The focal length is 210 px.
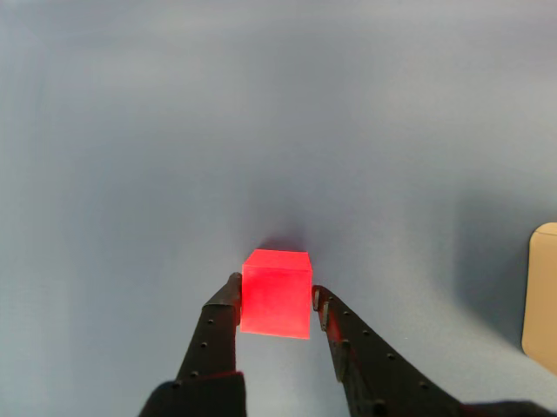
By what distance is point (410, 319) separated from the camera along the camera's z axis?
0.17 m

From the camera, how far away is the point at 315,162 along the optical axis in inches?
6.77

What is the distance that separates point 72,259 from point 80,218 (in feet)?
0.12

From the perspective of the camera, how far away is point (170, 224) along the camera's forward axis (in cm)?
17.8

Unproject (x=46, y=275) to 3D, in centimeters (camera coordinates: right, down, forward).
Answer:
(-19.7, 5.9, 18.4)

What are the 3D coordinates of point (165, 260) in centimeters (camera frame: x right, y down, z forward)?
(-8.9, 4.3, 17.9)

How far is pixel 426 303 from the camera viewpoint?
16.9 centimetres

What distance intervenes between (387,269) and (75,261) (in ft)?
0.86

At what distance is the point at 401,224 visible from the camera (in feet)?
0.55

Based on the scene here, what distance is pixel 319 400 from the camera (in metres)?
0.17

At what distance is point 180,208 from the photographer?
0.583 ft

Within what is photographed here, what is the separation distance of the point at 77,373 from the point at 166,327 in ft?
0.31

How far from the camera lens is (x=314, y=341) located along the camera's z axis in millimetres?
167

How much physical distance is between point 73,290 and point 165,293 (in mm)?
82

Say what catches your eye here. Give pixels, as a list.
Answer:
- red cube [276, 292]
- box [543, 295]
- grey-blue tabletop [261, 130]
